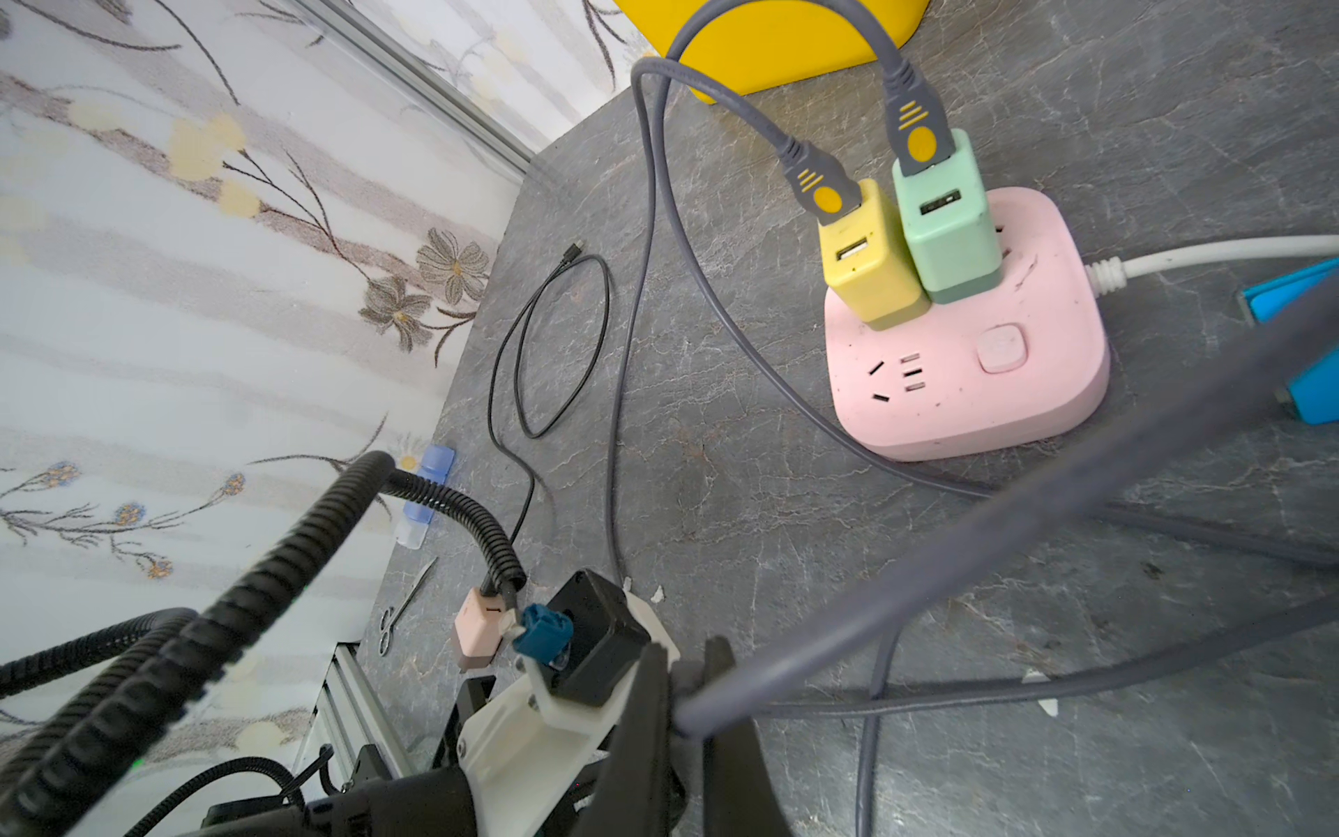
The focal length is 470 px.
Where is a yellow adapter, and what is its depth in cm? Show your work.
Pixel: (862, 242)
Endpoints: (849, 212), (890, 326)
Span in the image = √((890 − 849)² + (326 − 212)²) = 121 px
Actual span ≈ 4.9 cm
Distance = focal length × actual span / span in the image = 470 × 4.9 / 121 = 19.0 cm
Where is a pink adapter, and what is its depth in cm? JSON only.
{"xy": [992, 373], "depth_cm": 17.3}
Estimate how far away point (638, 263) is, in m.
0.43
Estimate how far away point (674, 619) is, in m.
0.28
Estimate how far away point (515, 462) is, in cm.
46.7
